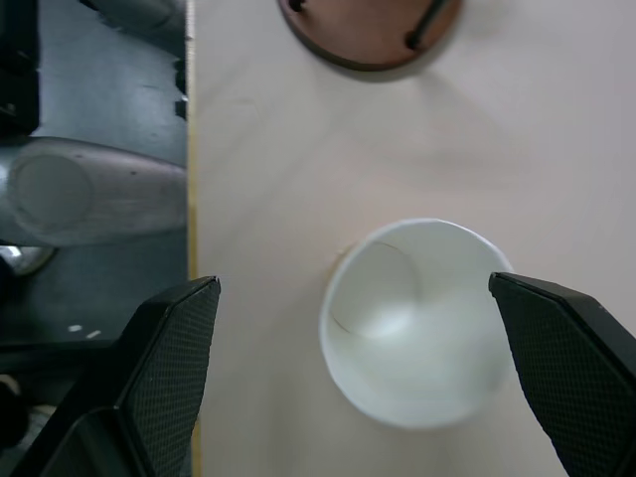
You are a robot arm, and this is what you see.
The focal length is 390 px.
<question>How much farther into the scene does the spot at 165,208 lie than the spot at 345,122?</question>
<answer>7.1 inches, approximately.</answer>
<question>So how far away from us is the spot at 237,43 in this picture?</question>
<answer>The camera is 8.5 inches from the spot at 237,43.</answer>
<question>Which of the two, the spot at 438,40 or the spot at 199,354, is further from the camera?</question>
<answer>The spot at 438,40 lies farther out.</answer>
